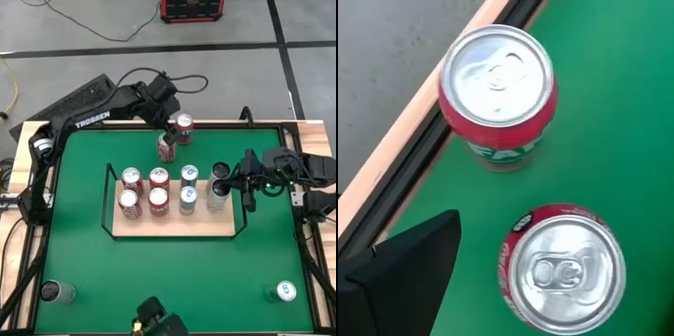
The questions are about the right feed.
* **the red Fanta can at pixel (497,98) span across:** 6.3 cm.
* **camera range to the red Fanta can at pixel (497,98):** 14.5 cm.
